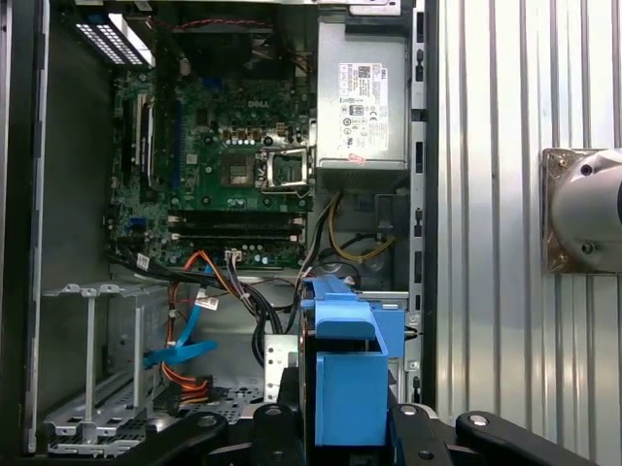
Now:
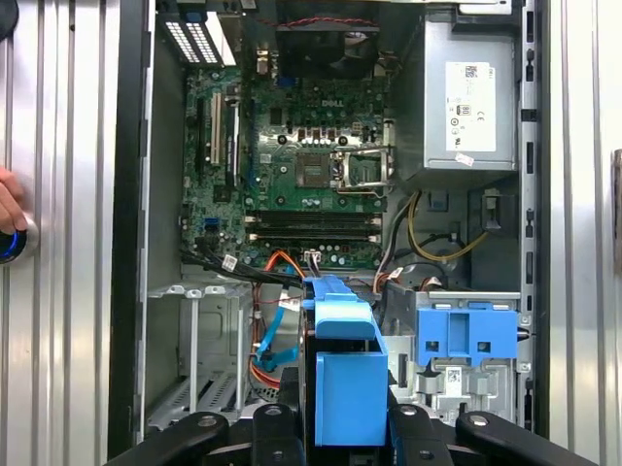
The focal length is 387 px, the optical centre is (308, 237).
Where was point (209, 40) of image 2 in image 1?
[126, 42]
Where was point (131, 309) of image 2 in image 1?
[23, 307]
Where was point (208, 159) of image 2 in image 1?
[133, 160]
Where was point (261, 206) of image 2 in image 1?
[187, 206]
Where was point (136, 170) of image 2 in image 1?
[29, 171]
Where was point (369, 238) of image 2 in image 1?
[290, 237]
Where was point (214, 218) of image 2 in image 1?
[140, 218]
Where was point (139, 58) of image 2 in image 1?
[31, 60]
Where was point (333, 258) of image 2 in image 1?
[257, 258]
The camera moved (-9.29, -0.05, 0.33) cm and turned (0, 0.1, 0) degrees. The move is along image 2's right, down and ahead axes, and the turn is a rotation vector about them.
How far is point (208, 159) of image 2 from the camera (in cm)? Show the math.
Same point in image 1: (133, 160)
Lens distortion: small
Corrected for the turn = (133, 160) rotated by (0, -0.1, 0) degrees = (132, 160)
Disparity in x = 132 − 208 = -76 px
Pixels from centre = 132 − 308 = -176 px
Depth = (focal length × move right − pixels from centre × move ahead) ÷ disparity = (387 × (-9.29) − (-176) × 0.33) ÷ (-76) = (-3595.23 − (-58.08)) ÷ (-76) = -3537.15 ÷ (-76) = 46.5 cm
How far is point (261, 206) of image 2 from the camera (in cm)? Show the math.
Same point in image 1: (187, 206)
Lens distortion: small
Corrected for the turn = (187, 206) rotated by (0, -0.1, 0) degrees = (186, 206)
Disparity in x = 186 − 261 = -75 px
Pixels from centre = 186 − 308 = -122 px
Depth = (focal length × move right − pixels from centre × move ahead) ÷ disparity = (387 × (-9.29) − (-122) × 0.33) ÷ (-75) = (-3595.23 − (-40.26)) ÷ (-75) = -3554.97 ÷ (-75) = 47.4 cm
